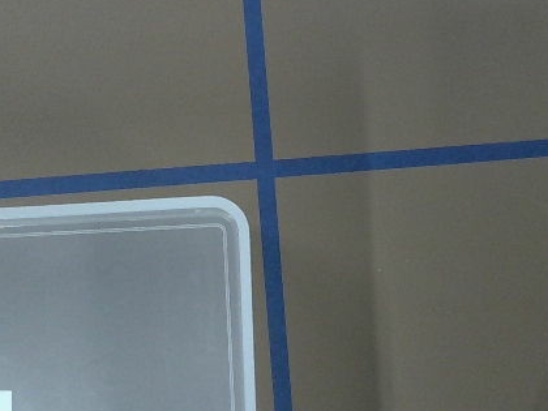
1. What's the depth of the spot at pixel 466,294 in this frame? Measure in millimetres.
The spot at pixel 466,294 sits about 342 mm away.
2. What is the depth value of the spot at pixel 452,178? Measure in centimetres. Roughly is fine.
Its depth is about 34 cm.
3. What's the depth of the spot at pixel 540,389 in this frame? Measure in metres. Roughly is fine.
The spot at pixel 540,389 sits about 0.34 m away.
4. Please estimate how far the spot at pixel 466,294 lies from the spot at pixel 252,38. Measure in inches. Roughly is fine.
I get 7 in.
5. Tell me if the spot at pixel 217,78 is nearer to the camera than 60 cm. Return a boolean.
true
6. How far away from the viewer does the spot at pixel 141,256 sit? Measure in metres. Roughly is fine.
Estimated at 0.34 m.
